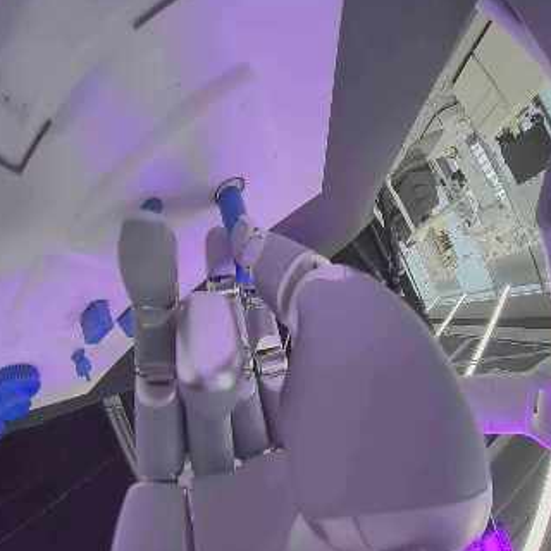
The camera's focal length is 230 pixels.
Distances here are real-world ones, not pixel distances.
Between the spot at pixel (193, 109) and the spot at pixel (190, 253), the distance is 10.7 centimeters.
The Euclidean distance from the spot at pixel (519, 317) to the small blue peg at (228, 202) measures 426.2 centimeters.
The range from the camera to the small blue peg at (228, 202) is 13.9 centimeters.
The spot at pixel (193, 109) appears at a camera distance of 9.2 centimeters.
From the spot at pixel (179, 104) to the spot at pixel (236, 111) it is 3.2 centimeters.
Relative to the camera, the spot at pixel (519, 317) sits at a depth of 222.4 centimeters.
